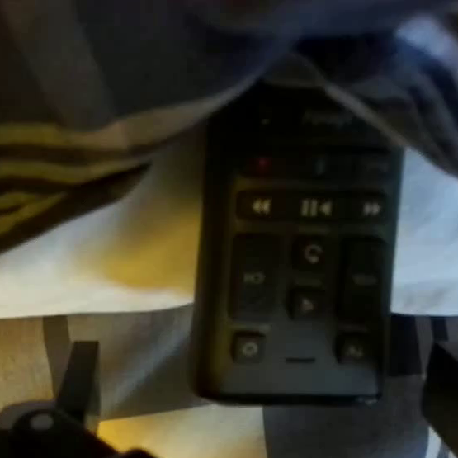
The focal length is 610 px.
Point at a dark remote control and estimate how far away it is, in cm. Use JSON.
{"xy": [303, 166], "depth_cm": 13.7}
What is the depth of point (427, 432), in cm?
23.1
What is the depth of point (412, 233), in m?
0.162
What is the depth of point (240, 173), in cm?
13.9
